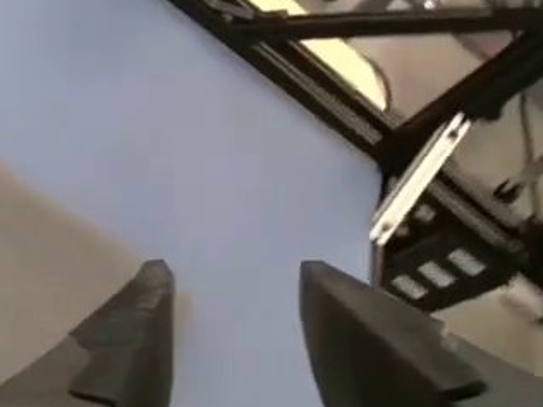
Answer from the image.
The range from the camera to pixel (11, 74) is thirty-nine centimetres.
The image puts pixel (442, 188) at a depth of seventy centimetres.
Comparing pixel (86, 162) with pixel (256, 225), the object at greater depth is pixel (256, 225).
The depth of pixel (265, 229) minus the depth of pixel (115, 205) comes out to nine centimetres.
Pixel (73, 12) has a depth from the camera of forty-six centimetres.
